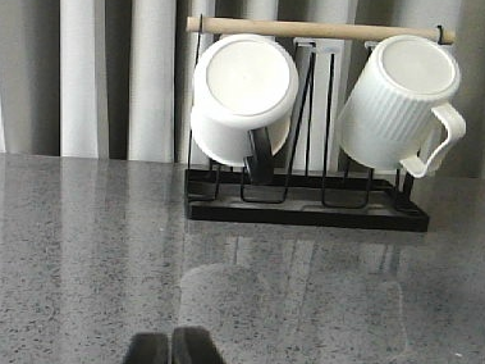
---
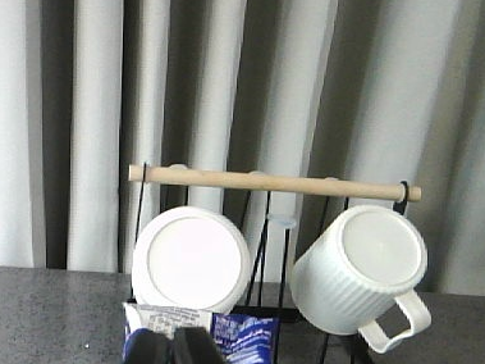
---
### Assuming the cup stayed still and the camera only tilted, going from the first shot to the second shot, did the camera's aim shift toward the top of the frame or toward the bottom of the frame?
Toward the top of the frame

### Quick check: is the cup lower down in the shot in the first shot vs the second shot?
No

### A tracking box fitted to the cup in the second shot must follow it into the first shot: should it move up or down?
Up

